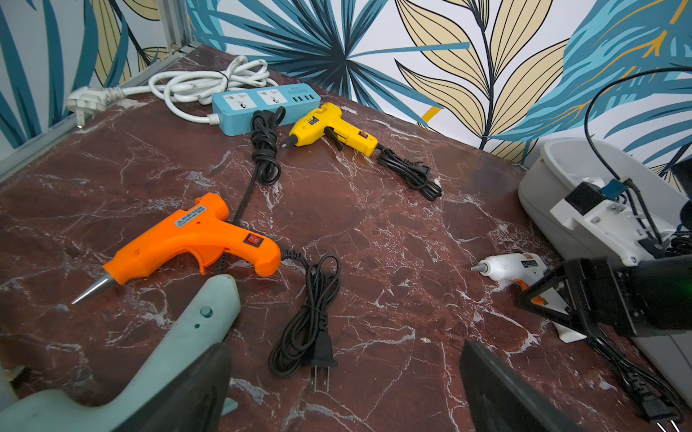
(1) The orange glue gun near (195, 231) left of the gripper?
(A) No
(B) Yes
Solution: (B) Yes
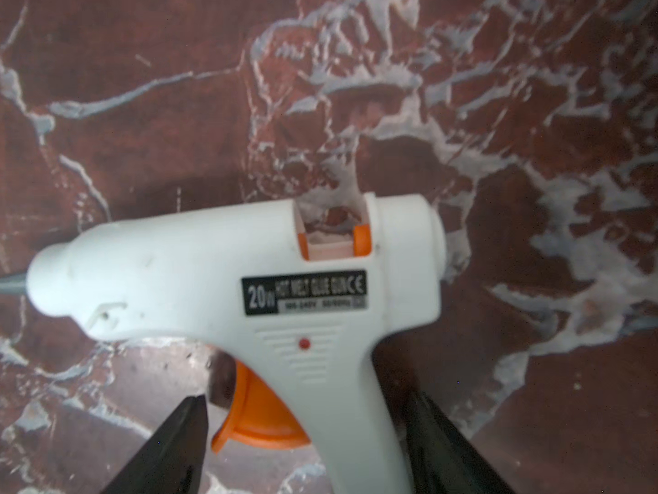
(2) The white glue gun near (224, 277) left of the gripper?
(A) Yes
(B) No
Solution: (A) Yes
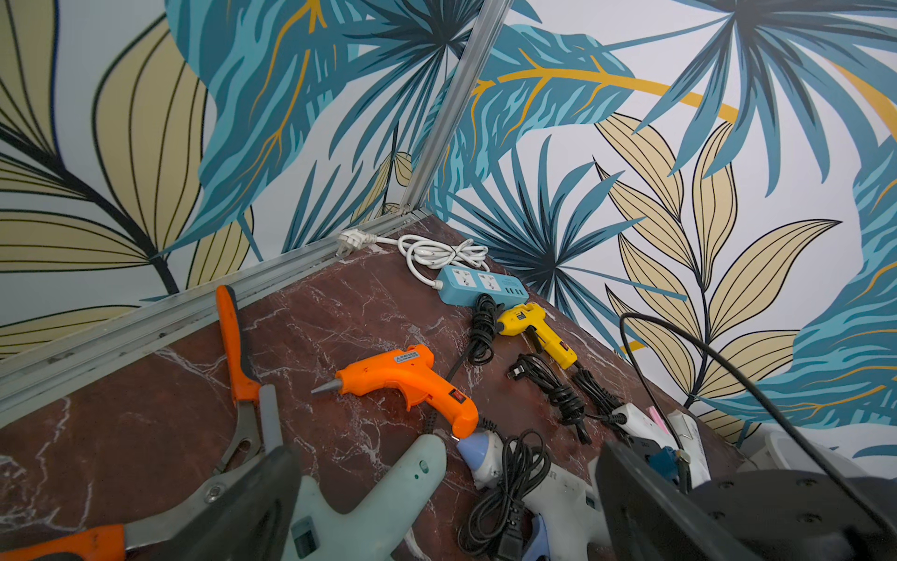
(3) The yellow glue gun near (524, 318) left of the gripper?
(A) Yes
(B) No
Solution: (B) No
